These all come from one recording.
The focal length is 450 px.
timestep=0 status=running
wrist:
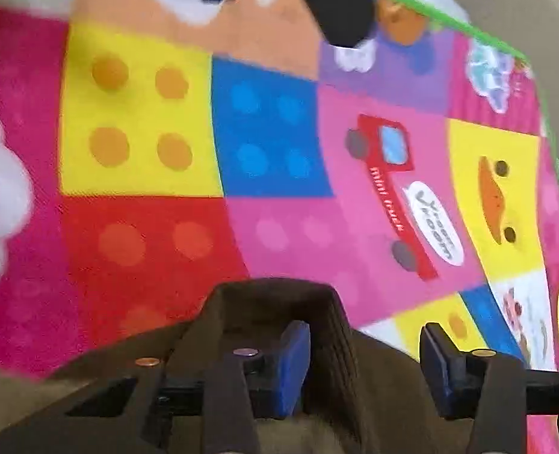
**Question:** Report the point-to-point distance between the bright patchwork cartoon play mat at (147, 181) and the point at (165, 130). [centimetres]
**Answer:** 3.3

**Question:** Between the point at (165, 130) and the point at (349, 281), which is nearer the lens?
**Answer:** point at (165, 130)

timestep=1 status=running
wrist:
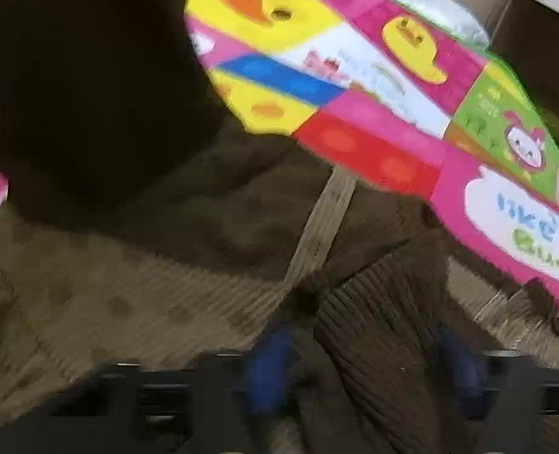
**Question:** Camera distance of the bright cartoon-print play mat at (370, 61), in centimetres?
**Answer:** 52.2

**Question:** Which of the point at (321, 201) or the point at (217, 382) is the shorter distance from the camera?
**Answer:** point at (217, 382)

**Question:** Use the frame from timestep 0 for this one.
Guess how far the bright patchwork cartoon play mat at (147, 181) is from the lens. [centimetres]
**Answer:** 22.6

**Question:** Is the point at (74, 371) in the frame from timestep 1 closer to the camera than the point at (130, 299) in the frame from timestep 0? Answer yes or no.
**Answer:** Yes.

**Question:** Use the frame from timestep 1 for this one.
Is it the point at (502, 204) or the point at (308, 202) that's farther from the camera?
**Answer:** point at (502, 204)

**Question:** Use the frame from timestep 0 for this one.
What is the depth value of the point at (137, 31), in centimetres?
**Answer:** 23.2

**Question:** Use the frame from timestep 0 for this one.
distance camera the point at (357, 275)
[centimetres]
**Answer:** 29.3

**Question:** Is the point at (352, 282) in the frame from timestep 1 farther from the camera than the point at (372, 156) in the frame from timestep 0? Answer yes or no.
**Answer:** No.

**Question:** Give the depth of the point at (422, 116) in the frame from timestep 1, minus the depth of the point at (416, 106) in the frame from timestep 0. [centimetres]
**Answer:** 9.0

